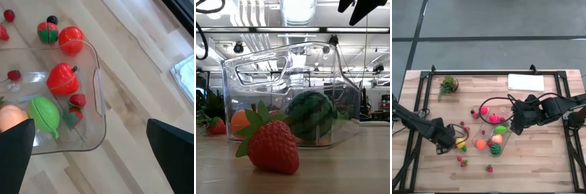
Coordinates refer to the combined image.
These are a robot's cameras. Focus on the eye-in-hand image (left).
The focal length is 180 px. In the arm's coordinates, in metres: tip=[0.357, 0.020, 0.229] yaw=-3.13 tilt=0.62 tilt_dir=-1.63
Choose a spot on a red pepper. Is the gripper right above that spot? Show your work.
Red pepper: at (63, 79)
Where the gripper would land: (78, 137)
Offset right in the image ≈ -0.029 m
Offset up in the image ≈ 0.097 m
Image right, in the arm's axes = (cos(yaw), sin(yaw)) = (cos(-3.13), sin(-3.13)) = (-1.000, -0.012)
Image up, in the arm's axes = (-sin(yaw), cos(yaw)) = (0.012, -1.000)
Move = offset right · image right + offset up · image up = -0.029 · (-1.000, -0.012) + 0.097 · (0.012, -1.000) = (0.030, -0.097) m
New position = tip + move = (0.357, 0.020) + (0.030, -0.097) = (0.387, -0.077) m
Distance to move = √(0.030² + (-0.097)²) = 0.102 m
Lined up (within 0.02 m)? 0.102 ≥ 0.02, so no
